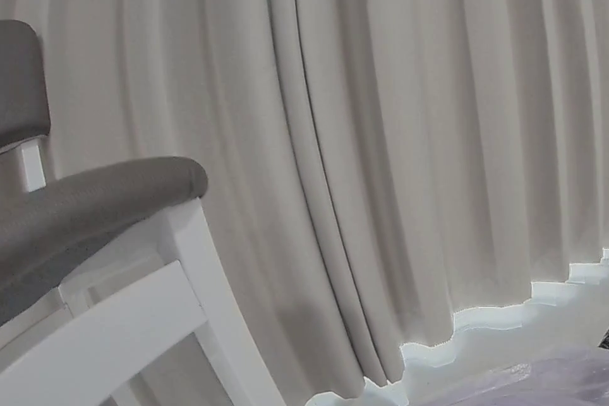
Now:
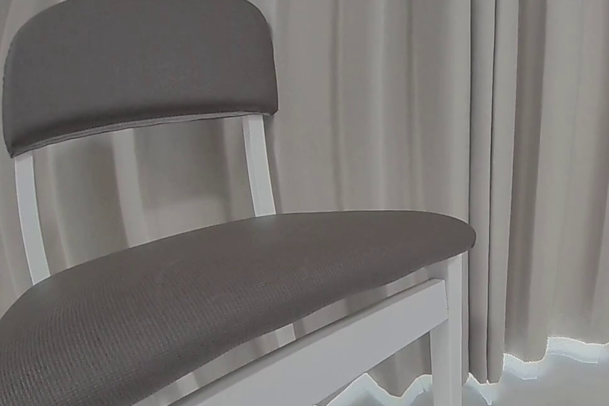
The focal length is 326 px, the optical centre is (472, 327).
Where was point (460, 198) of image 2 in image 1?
[285, 170]
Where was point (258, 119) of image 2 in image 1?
[33, 145]
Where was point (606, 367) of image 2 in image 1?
[530, 328]
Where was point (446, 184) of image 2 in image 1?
[265, 157]
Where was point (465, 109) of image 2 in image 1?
[271, 61]
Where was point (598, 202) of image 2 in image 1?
[470, 144]
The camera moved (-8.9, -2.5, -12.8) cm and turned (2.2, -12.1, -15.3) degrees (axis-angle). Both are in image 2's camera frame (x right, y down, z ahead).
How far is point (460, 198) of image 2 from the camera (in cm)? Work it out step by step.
Same point in image 1: (285, 170)
Lens distortion: too large to triangulate
Estimated depth ≈ 58.7 cm
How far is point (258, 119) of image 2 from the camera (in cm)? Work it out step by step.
Same point in image 1: (33, 145)
Lens distortion: too large to triangulate
Estimated depth ≈ 39.1 cm
